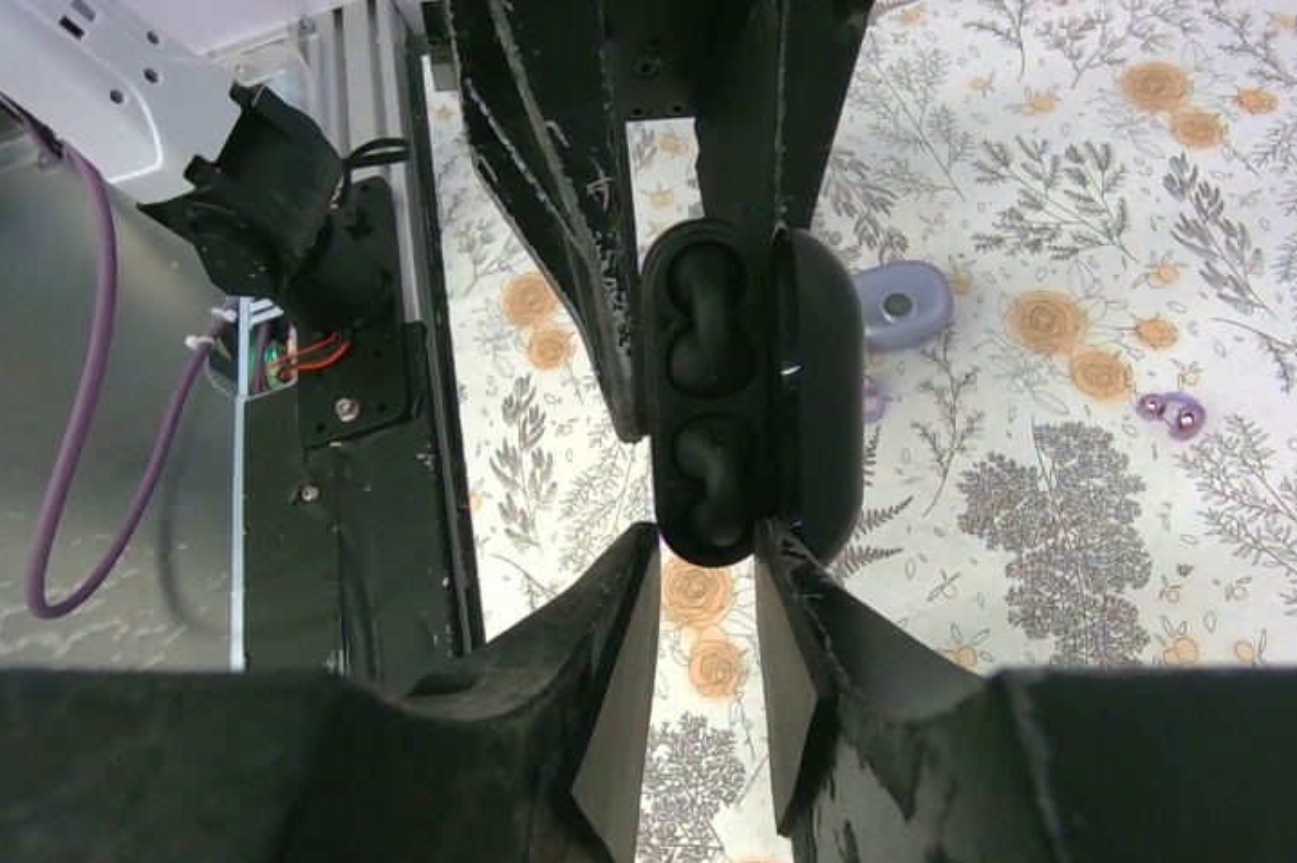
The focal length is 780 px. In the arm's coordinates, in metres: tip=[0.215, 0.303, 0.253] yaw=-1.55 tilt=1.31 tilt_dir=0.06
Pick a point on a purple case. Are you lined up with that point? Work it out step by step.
Purple case: at (902, 287)
Spot straight below the gripper: (705, 538)
Error right in the picture ≈ 0.068 m
Error up in the picture ≈ 0.204 m
Picture right, in the arm's axes = (cos(yaw), sin(yaw)) = (cos(-1.55), sin(-1.55)) = (0.021, -1.000)
Picture up, in the arm's axes = (-sin(yaw), cos(yaw)) = (1.000, 0.021)
Move = error right * picture right + error up * picture up = 0.068 * (0.021, -1.000) + 0.204 * (1.000, 0.021) = (0.205, -0.064) m
Goal = tip + move = (0.215, 0.303) + (0.205, -0.064) = (0.420, 0.239) m
Length of the move = sqrt(0.205^2 + (-0.064)^2) = 0.215 m
Lined up (within 0.02 m)? 0.215 >= 0.02, so no
